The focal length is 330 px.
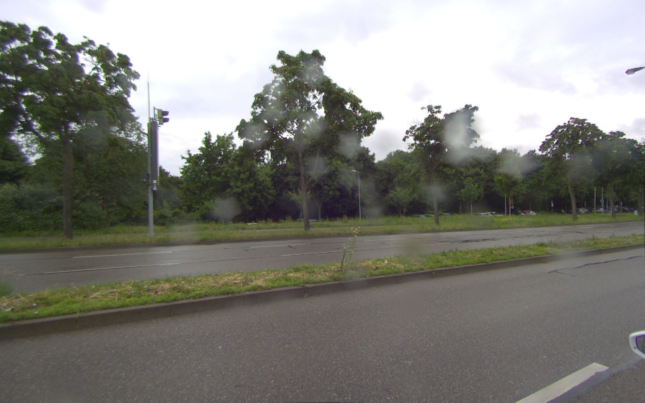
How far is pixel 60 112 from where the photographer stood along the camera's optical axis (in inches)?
541

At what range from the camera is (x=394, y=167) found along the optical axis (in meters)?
51.4

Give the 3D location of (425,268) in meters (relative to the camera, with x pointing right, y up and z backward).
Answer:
(2.11, -1.31, -6.93)

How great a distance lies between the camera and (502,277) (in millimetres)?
6941

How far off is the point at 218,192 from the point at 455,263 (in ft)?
111

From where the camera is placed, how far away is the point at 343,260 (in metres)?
7.13

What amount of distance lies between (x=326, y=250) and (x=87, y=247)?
10171mm

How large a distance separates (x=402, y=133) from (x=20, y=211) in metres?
25.2

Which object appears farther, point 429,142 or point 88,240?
point 429,142

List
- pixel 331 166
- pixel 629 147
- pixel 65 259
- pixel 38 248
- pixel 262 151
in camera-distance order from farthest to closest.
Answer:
pixel 629 147
pixel 331 166
pixel 262 151
pixel 38 248
pixel 65 259

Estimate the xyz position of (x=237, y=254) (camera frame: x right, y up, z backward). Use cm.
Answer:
(-274, -152, -1031)

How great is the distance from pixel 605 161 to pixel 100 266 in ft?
166

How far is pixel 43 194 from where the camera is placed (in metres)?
19.6

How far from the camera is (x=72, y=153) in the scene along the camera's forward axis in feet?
55.9

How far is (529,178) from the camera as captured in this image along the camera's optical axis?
228 feet

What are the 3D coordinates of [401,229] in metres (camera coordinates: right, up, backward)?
(5.31, -1.71, -22.88)

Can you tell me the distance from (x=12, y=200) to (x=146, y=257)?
15.7m

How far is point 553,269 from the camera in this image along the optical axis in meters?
7.68

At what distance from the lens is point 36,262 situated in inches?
353

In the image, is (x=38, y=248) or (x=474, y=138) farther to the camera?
(x=474, y=138)

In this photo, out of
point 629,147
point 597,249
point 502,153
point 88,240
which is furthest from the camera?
point 502,153

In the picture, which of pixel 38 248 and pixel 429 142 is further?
pixel 429 142

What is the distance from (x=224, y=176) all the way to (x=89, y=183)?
15308mm
